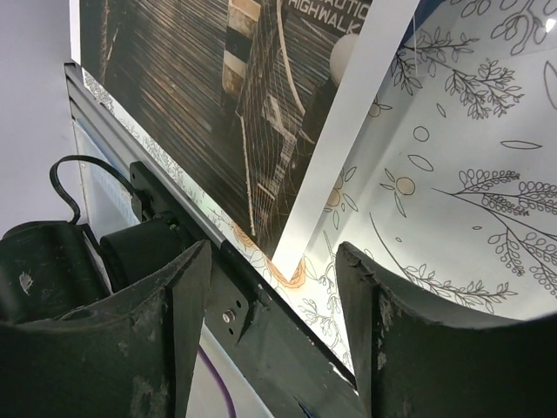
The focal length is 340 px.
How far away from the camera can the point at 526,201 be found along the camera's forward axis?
0.11 metres

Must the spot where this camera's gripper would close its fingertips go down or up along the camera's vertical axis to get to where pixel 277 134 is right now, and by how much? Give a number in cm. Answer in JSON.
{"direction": "up", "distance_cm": 5.4}

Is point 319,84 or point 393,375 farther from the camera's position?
point 319,84

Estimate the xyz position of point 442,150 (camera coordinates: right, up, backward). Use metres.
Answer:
(0.063, 0.023, -0.128)

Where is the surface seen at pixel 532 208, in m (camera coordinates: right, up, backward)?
(0.085, 0.001, -0.113)

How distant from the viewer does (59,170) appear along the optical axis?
530mm

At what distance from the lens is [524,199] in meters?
0.11

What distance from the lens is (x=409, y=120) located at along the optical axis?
0.13 meters

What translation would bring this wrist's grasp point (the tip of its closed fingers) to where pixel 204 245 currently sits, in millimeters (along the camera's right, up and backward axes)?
(-29, 3, 5)

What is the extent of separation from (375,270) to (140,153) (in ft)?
0.99

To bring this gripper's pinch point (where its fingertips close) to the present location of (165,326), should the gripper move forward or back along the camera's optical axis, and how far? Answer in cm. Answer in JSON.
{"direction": "back", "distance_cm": 6.0}

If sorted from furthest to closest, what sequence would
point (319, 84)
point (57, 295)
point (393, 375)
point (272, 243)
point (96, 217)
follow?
point (96, 217) → point (57, 295) → point (272, 243) → point (319, 84) → point (393, 375)

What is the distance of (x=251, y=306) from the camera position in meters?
0.26

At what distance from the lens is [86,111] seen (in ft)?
1.43

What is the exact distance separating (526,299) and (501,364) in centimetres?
9.7

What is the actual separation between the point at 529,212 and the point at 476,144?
0.094 ft

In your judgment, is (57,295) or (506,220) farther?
(57,295)

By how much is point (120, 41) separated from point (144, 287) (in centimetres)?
22.8

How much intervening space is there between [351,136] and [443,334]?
89 millimetres

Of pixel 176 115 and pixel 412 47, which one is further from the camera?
pixel 176 115

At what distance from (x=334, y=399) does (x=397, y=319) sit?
17.9 cm

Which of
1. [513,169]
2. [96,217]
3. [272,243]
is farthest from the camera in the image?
[96,217]

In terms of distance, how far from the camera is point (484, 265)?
12.9 centimetres

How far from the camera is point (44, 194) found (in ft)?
1.77

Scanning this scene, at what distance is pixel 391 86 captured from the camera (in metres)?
0.14

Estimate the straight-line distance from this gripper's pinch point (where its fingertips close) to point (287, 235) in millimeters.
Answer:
29

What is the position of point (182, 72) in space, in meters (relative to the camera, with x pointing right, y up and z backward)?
(-0.058, 0.084, -0.208)
